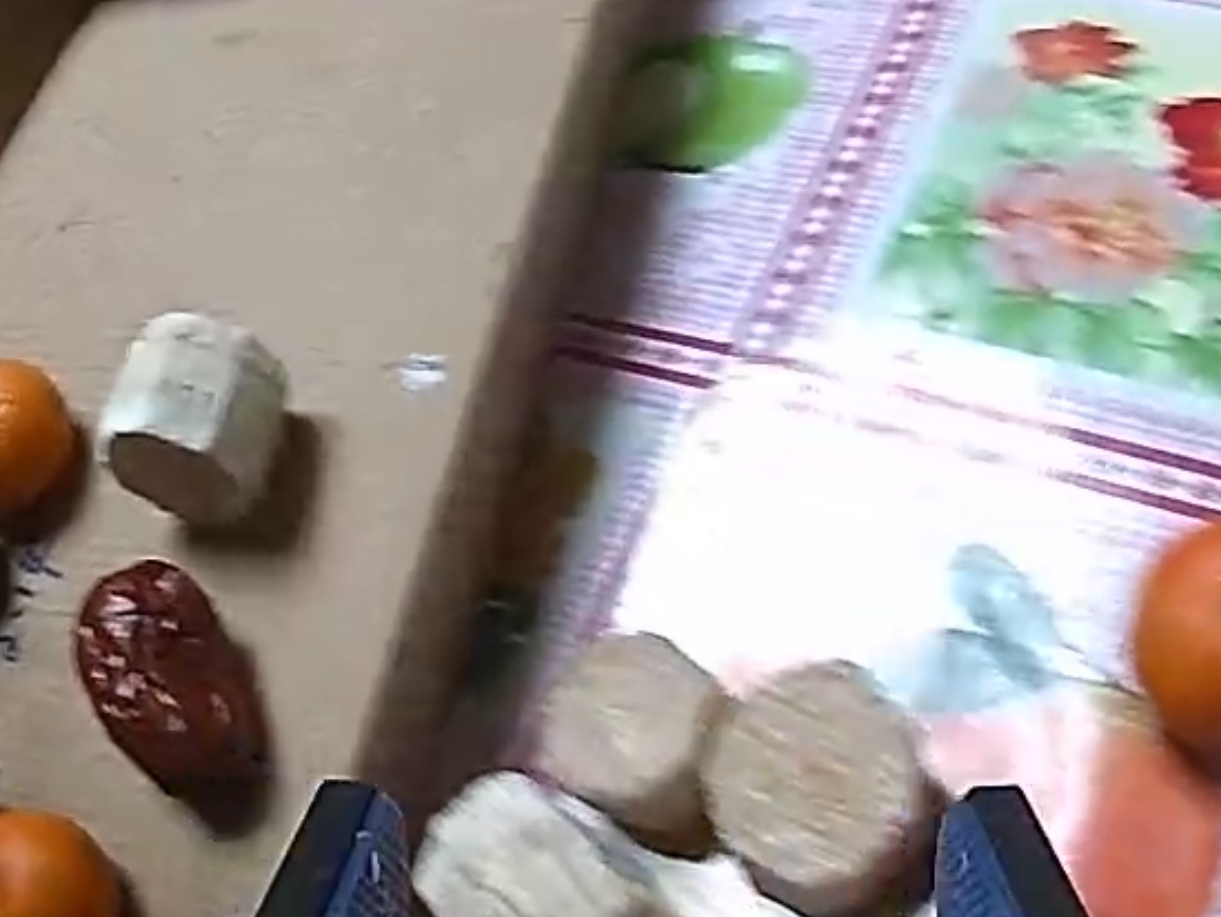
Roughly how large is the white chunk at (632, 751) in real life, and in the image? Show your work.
Real span ≈ 2.6 cm
Edges: (597, 808), (688, 661)
Span in the image = √((688 − 597)² + (808 − 661)²) = 173 px
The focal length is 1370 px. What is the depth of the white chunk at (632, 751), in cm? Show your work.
Distance = focal length × real span ÷ span in the image = 1370 × 2.6 ÷ 173 = 20.6 cm
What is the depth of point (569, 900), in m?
0.188
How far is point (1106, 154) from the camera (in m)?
0.251
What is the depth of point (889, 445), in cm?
23.5
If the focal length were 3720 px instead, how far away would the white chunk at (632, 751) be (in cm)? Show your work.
Distance = focal length × real span ÷ span in the image = 3720 × 2.6 ÷ 173 = 55.9 cm
